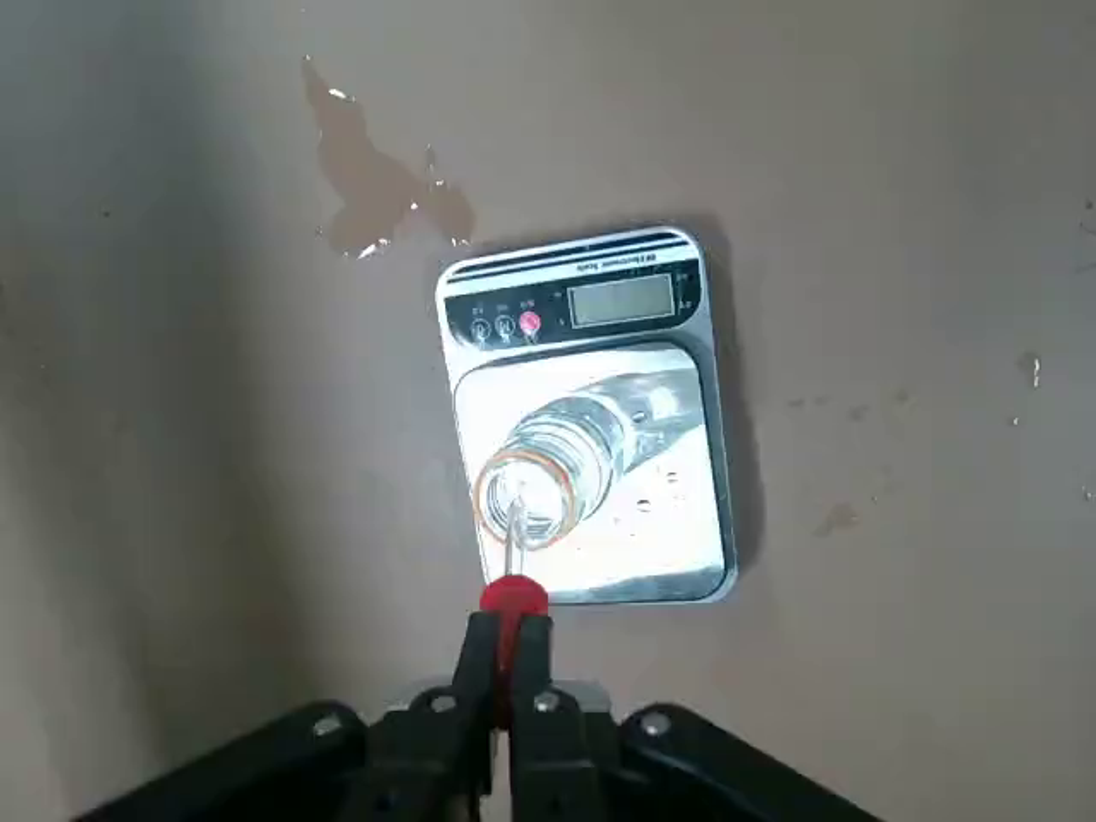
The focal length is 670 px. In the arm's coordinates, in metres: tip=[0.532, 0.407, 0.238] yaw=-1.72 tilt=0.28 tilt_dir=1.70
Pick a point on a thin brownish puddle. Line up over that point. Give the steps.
Thin brownish puddle: pixel (379, 180)
Where the gripper would land: (639, 447)
Offset right in the image ≈ -0.160 m
Offset up in the image ≈ 0.145 m
Image right, in the arm's axes = (cos(yaw), sin(yaw)) = (cos(-1.72), sin(-1.72)) = (-0.149, -0.989)
Image up, in the arm's axes = (-sin(yaw), cos(yaw)) = (0.989, -0.149)
Move = offset right × image right + offset up × image up = -0.160 × (-0.149, -0.989) + 0.145 × (0.989, -0.149) = (0.167, 0.137) m
New position = tip + move = (0.532, 0.407) + (0.167, 0.137) = (0.699, 0.544) m
Distance to move = √(0.167² + 0.137²) = 0.216 m
Lined up to begin with (within 0.02 m)? 0.216 ≥ 0.02, so no
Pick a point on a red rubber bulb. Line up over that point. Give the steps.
Red rubber bulb: pixel (516, 596)
Where the gripper would land: (639, 447)
Offset right in the image ≈ -0.001 m
Offset up in the image ≈ 0.009 m, ignoring height (the point only appears below the landing spot because of the viewpoint)
Image right, in the arm's axes = (cos(yaw), sin(yaw)) = (cos(-1.72), sin(-1.72)) = (-0.149, -0.989)
Image up, in the arm's axes = (-sin(yaw), cos(yaw)) = (0.989, -0.149)
Move = offset right × image right + offset up × image up = -0.001 × (-0.149, -0.989) + 0.009 × (0.989, -0.149) = (0.009, 0.000) m
New position = tip + move = (0.532, 0.407) + (0.009, 0.000) = (0.541, 0.407) m
Distance to move = √(0.009² + 0.000²) = 0.009 m
Lined up to begin with (within 0.02 m)? 0.009 < 0.02, so yes
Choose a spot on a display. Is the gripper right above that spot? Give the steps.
Display: pixel (620, 303)
Where the gripper would land: (639, 447)
Offset right in the image ≈ -0.013 m
Offset up in the image ≈ 0.074 m
Image right, in the arm's axes = (cos(yaw), sin(yaw)) = (cos(-1.72), sin(-1.72)) = (-0.149, -0.989)
Image up, in the arm's axes = (-sin(yaw), cos(yaw)) = (0.989, -0.149)
Move = offset right × image right + offset up × image up = -0.013 × (-0.149, -0.989) + 0.074 × (0.989, -0.149) = (0.075, 0.002) m
New position = tip + move = (0.532, 0.407) + (0.075, 0.002) = (0.607, 0.409) m
Distance to move = √(0.075² + 0.002²) = 0.075 m
Lined up (within 0.02 m)? 0.075 ≥ 0.02, so no
